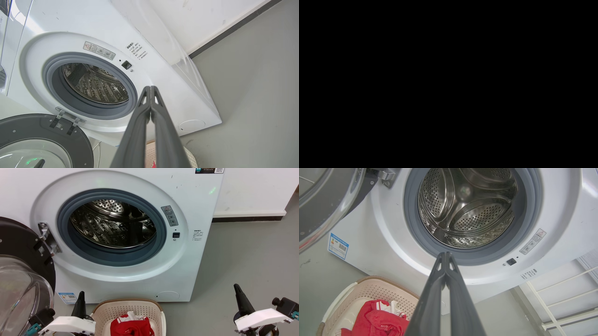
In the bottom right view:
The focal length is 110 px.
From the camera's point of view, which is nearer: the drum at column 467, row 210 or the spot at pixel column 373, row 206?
spot at pixel column 373, row 206
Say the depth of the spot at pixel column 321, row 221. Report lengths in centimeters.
13.5
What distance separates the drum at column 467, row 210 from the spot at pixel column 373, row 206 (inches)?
19.4
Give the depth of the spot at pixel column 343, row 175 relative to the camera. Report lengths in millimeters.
123
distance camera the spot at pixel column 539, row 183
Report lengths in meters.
0.238
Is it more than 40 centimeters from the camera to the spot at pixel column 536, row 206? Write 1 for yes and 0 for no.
0
